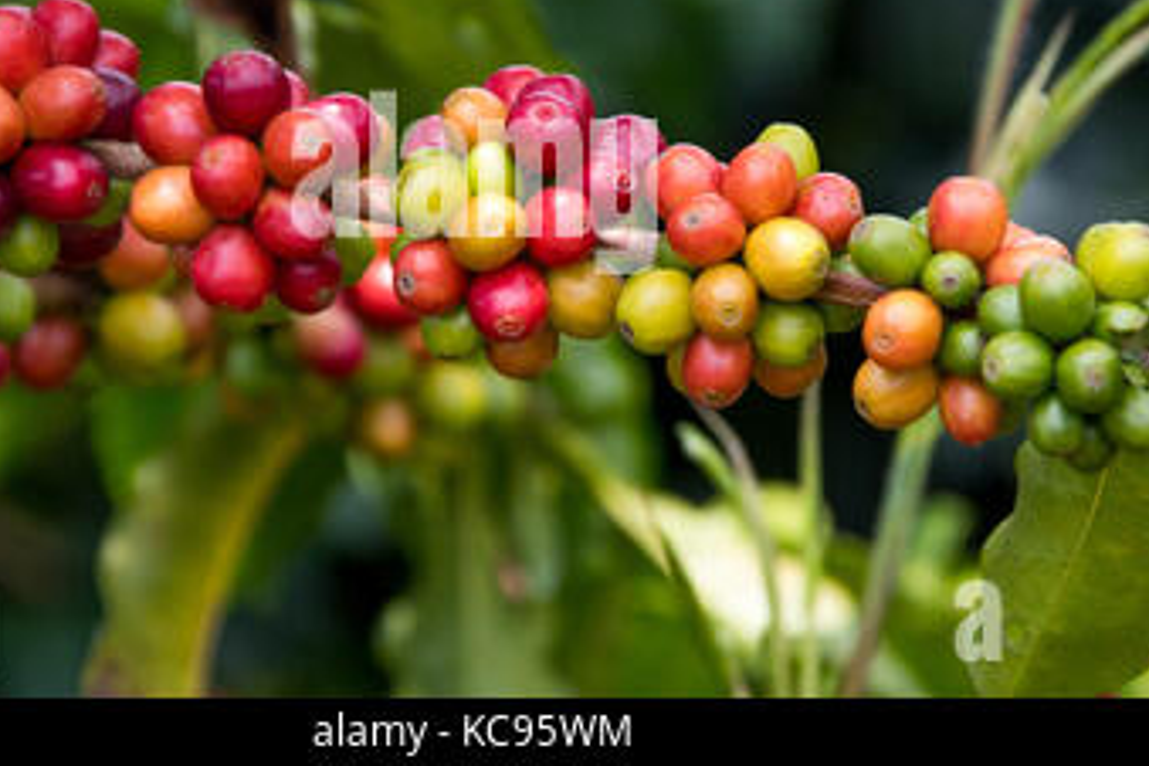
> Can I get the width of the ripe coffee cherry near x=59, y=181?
0.6 inches
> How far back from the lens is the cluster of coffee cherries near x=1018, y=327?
15.5 inches
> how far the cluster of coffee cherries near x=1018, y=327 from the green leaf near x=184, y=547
9.6 inches
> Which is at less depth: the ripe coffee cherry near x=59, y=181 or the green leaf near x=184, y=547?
the ripe coffee cherry
